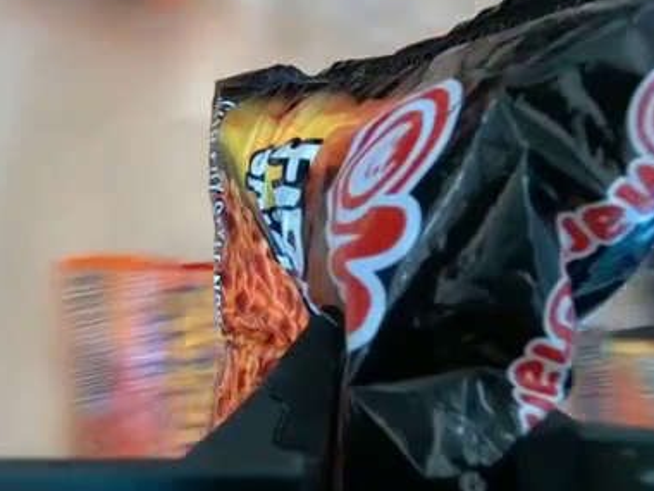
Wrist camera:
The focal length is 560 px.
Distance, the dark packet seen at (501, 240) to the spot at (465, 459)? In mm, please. 26
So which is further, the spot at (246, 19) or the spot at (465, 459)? spot at (246, 19)
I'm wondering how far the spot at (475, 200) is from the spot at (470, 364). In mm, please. 20
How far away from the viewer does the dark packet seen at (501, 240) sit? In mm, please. 69
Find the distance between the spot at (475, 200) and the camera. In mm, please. 70
